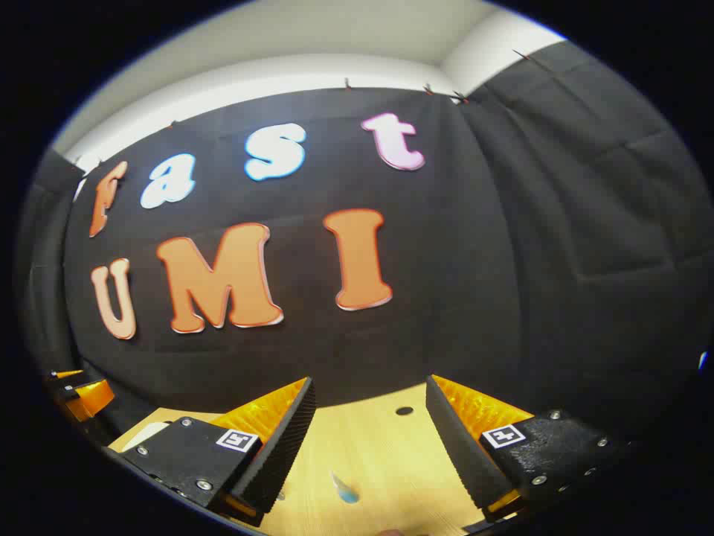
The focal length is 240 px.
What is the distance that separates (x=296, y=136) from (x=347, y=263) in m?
0.46

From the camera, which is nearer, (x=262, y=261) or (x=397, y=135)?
(x=262, y=261)

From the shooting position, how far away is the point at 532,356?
0.59m

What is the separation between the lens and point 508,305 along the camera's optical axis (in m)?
0.66

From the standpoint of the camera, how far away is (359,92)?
2.156ft

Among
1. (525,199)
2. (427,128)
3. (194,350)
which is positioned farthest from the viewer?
(427,128)

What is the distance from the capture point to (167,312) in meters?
0.51

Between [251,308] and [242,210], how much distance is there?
0.29 metres

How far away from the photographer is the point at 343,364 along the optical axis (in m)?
0.63

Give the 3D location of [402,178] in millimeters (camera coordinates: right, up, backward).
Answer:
(140, 317, -687)

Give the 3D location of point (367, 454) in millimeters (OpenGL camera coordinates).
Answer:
(19, -483, -388)

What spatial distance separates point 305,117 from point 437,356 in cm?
97.9

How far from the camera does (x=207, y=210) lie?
1.761ft

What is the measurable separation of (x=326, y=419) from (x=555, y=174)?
118.0 cm

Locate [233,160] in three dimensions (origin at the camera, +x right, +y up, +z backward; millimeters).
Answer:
(-353, 348, -551)

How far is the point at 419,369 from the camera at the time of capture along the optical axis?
69.2 centimetres

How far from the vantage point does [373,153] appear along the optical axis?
664mm

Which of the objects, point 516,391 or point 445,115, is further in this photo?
point 445,115

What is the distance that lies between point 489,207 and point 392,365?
0.66m

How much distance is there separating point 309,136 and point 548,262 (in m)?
0.87

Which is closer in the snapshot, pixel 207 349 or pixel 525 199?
pixel 207 349

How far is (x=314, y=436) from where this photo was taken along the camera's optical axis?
0.49m

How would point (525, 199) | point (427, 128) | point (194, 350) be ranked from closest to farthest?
point (194, 350) → point (525, 199) → point (427, 128)
